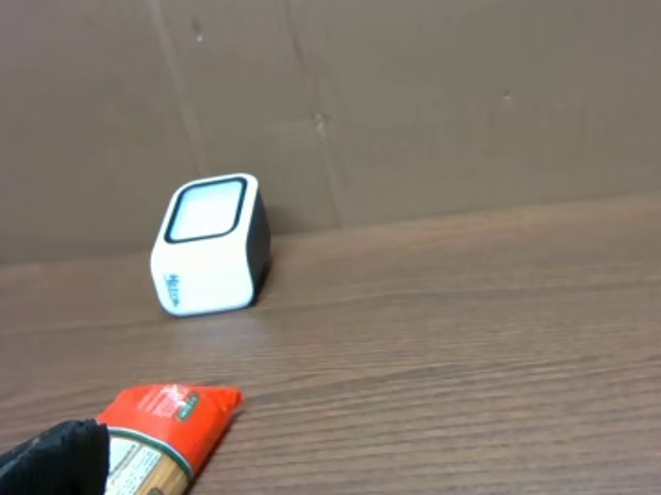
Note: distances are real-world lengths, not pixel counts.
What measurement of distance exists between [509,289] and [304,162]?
10.77 inches

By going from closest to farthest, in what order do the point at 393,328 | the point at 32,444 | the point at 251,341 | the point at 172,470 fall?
the point at 32,444 → the point at 172,470 → the point at 393,328 → the point at 251,341

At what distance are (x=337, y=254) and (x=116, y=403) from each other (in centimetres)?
26.8

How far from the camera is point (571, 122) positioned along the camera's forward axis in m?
0.56

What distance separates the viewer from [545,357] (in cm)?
38.8

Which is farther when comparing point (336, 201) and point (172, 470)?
point (336, 201)

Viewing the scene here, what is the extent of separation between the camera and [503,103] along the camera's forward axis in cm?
56.6

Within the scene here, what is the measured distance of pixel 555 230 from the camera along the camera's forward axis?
1.774ft

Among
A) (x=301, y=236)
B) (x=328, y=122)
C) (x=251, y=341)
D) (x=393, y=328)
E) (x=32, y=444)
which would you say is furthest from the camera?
(x=301, y=236)

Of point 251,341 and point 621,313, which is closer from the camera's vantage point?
point 621,313

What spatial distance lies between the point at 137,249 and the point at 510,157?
457 mm

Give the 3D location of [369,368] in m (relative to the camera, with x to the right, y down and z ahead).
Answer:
(0.028, 0.086, 0.425)

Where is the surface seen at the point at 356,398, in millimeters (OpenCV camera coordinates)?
(18, 100, 400)

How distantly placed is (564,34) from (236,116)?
1.107 ft

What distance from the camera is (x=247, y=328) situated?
1.695 feet

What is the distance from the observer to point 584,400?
34.5 cm

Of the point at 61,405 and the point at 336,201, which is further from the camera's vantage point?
the point at 336,201

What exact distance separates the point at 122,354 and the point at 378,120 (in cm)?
32.4

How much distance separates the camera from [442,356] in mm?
417

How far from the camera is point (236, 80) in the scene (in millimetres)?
622

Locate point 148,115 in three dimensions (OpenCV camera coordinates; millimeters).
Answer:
(-196, -144, 666)

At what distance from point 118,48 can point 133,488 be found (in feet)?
1.55

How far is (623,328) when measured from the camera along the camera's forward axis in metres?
0.39
